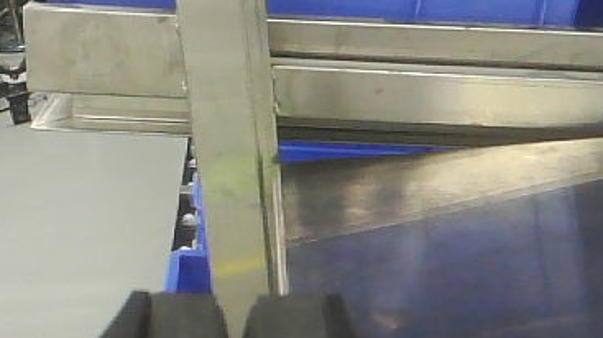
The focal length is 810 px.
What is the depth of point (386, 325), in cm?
38.0
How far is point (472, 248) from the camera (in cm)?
45.1
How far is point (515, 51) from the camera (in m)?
0.637
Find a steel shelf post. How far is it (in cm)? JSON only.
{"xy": [220, 51], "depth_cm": 58.4}
